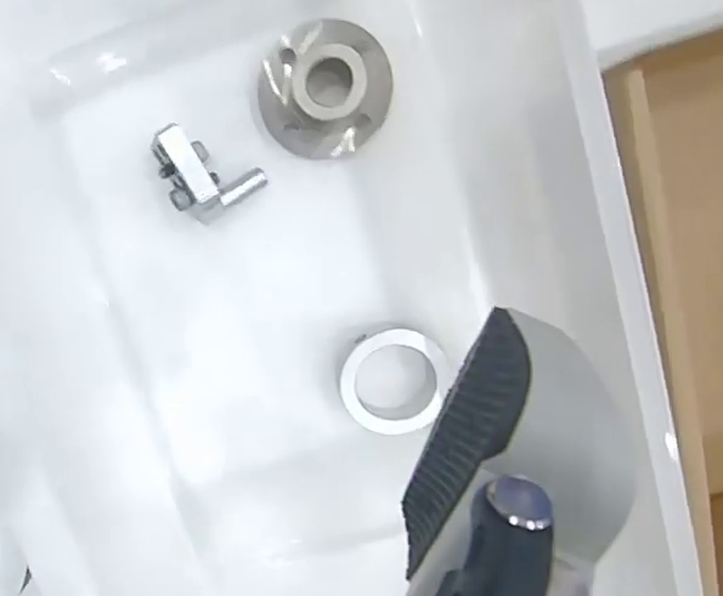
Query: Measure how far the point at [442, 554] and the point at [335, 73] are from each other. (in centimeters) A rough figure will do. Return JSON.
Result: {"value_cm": 21}
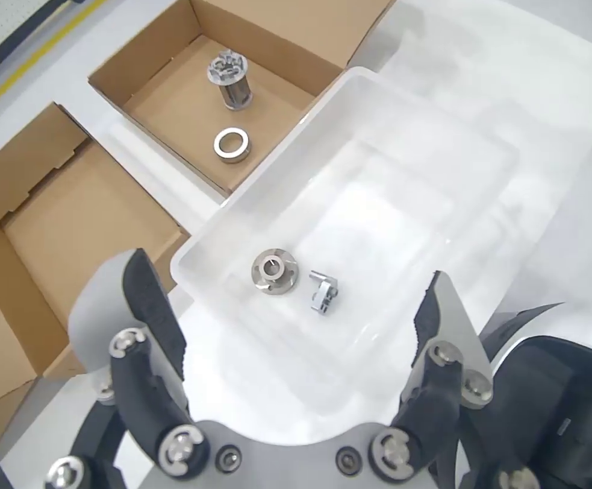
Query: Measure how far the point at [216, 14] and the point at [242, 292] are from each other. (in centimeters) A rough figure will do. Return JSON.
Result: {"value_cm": 42}
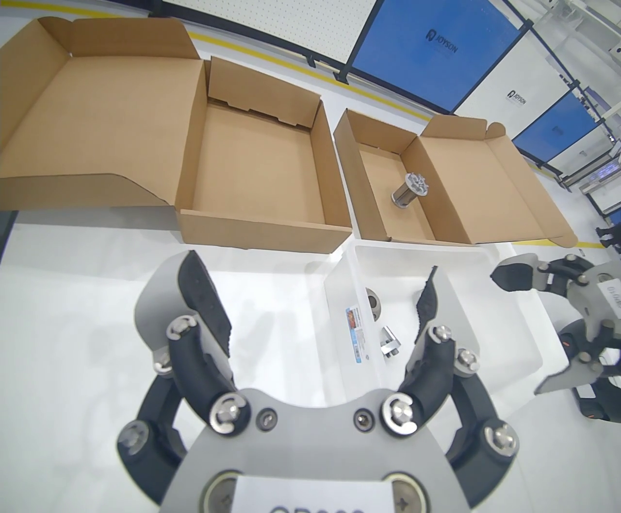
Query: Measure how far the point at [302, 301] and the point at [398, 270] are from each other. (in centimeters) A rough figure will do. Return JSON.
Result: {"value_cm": 18}
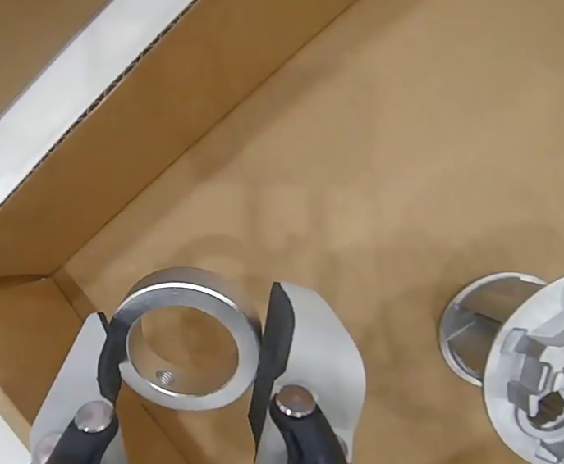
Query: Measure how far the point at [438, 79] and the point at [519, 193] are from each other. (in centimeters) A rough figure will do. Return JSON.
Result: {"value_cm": 5}
